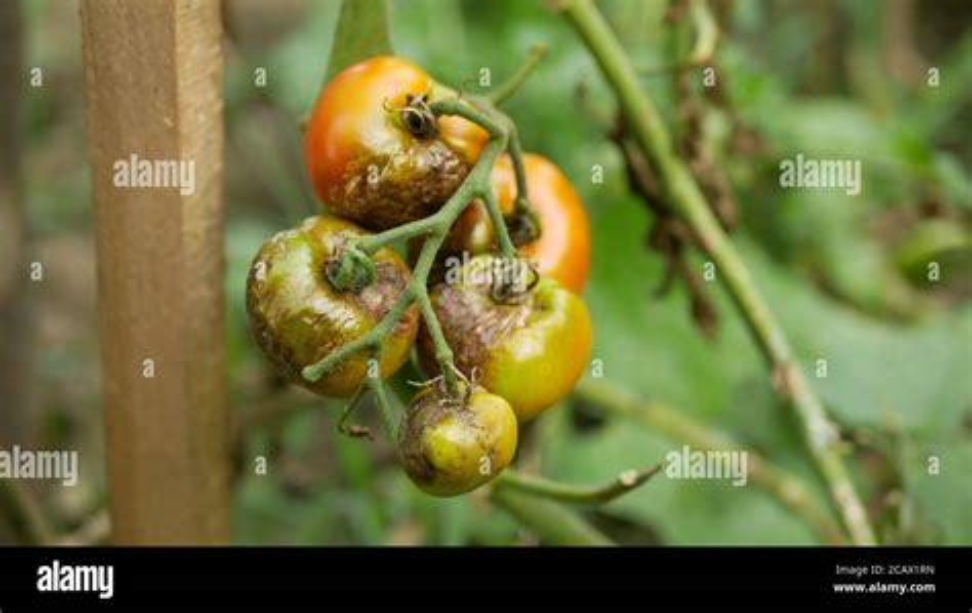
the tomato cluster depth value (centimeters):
71
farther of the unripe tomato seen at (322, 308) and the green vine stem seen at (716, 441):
green vine stem
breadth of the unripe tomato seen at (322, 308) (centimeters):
6
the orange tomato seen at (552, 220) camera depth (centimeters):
77
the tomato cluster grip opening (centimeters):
11
